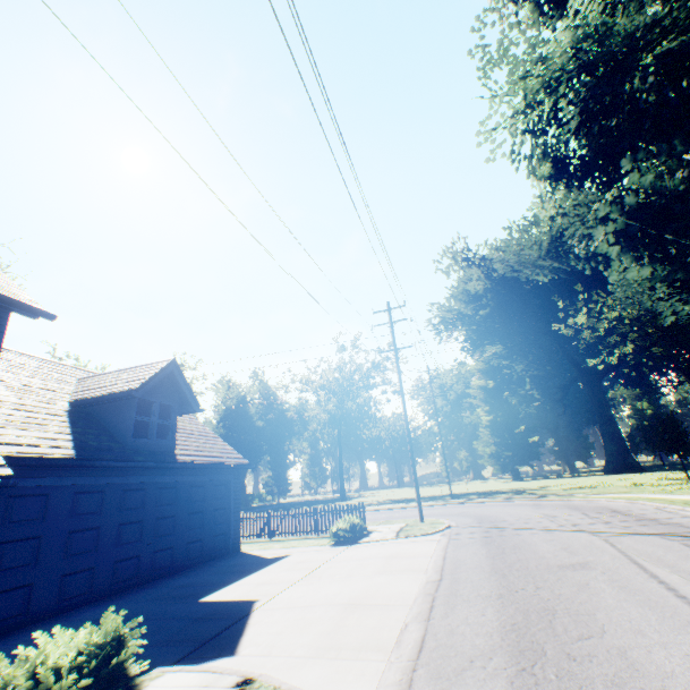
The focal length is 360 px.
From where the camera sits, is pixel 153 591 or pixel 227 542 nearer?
pixel 153 591

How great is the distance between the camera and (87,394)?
11.9 metres

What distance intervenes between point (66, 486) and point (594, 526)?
16.1m

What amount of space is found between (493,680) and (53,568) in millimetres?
9674

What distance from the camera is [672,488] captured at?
21855mm

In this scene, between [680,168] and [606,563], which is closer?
[606,563]

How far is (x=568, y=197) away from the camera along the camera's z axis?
980 inches

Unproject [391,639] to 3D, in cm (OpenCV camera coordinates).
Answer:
(67, 428, 527)

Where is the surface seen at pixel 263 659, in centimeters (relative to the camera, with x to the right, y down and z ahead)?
(-112, 431, 496)

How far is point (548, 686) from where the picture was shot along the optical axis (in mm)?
3798

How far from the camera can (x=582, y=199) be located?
22.3m

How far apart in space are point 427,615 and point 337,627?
1509 millimetres

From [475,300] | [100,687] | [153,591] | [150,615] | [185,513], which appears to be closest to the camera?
[100,687]

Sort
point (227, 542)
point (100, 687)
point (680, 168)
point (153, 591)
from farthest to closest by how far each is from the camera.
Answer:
point (680, 168) > point (227, 542) > point (153, 591) > point (100, 687)

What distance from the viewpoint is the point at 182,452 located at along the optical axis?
13376 millimetres

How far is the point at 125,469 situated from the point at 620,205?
25461 millimetres

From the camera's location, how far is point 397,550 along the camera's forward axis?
11.6 meters

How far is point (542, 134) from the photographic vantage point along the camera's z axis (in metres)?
21.2

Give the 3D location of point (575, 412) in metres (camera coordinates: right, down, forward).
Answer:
(41.70, 12.37, 65.83)

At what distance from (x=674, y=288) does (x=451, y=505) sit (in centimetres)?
1938

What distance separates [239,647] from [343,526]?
32.0 feet

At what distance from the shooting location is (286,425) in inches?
2972

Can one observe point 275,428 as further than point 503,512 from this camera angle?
Yes
